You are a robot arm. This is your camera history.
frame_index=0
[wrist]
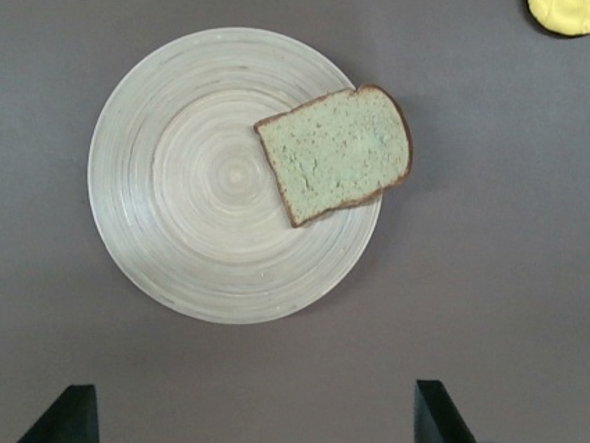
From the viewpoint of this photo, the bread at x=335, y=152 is 521 mm away.
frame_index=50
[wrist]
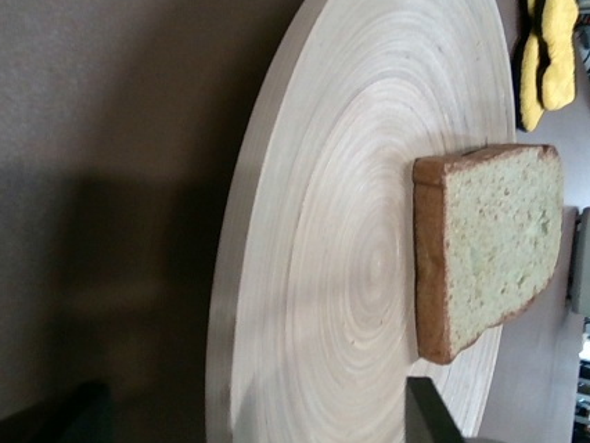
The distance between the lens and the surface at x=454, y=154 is 320 mm.
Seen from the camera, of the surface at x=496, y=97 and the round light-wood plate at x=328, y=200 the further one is the surface at x=496, y=97.
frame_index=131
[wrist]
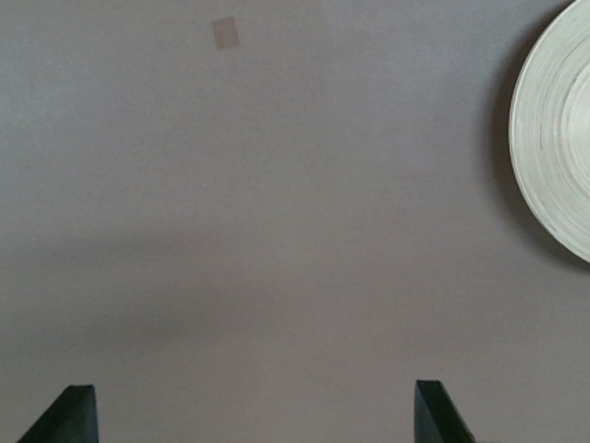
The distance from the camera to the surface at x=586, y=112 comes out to 530 mm.
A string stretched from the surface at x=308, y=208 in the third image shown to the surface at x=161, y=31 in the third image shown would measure 235 mm.
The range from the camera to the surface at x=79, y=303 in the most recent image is 584 mm.
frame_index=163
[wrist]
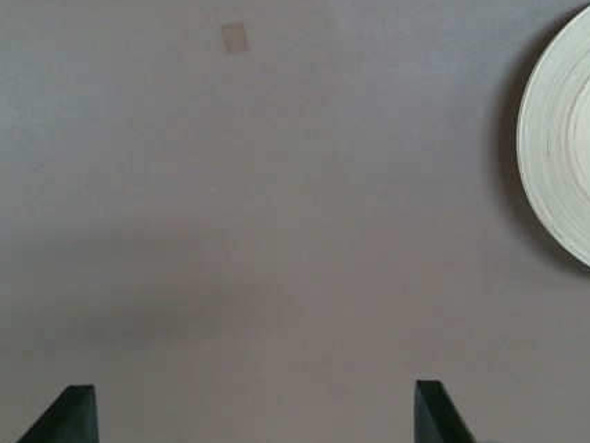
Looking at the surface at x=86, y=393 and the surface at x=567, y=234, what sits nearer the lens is the surface at x=86, y=393.
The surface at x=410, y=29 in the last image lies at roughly 531 mm from the camera.
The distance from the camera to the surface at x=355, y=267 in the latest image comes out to 575 mm.
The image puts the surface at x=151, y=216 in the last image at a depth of 564 mm.
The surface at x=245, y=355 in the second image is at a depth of 147 mm.
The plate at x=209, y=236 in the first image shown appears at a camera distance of 577 mm.
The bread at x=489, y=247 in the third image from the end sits 317 mm from the camera.
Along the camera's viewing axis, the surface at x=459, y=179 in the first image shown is 567 mm out.
